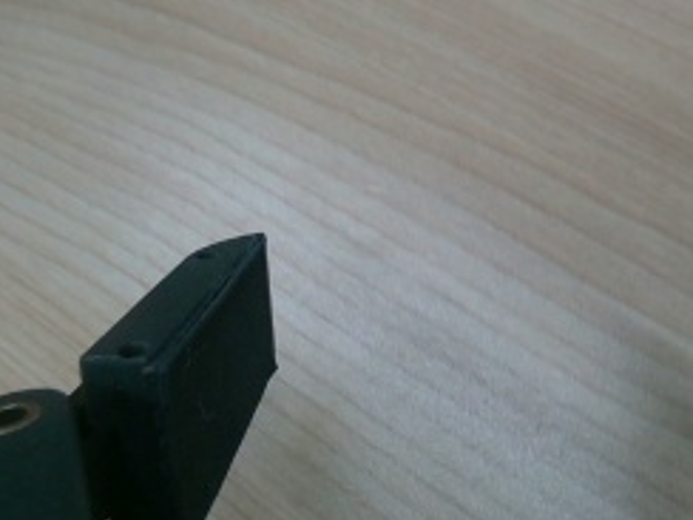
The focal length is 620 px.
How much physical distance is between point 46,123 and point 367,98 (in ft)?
0.269

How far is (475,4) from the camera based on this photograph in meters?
0.165

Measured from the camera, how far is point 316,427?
0.398 feet

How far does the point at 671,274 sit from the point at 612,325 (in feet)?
0.059

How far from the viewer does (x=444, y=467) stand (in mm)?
114

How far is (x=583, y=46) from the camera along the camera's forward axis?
0.152 meters

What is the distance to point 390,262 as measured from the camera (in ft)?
0.440

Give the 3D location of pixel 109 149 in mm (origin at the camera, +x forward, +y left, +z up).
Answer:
(161, 57, 28)

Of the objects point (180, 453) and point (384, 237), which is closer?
point (180, 453)

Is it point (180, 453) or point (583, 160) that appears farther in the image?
point (583, 160)

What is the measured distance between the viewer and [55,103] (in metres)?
0.170

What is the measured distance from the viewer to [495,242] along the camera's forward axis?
0.132m

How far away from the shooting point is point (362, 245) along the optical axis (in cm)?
13.7

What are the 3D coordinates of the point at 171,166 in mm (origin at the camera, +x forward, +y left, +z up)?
(155, 41, 23)

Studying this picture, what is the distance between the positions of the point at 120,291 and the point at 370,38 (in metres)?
0.089

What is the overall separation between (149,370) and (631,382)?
8.9cm

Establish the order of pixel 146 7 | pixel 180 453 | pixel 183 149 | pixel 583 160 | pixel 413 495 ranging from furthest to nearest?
pixel 146 7 > pixel 183 149 > pixel 583 160 > pixel 413 495 > pixel 180 453

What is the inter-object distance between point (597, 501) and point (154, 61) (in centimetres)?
15.1

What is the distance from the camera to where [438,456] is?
115 millimetres

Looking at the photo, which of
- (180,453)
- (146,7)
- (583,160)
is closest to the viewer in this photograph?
(180,453)

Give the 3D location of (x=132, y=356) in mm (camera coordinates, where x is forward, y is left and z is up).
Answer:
(69, 22, -10)
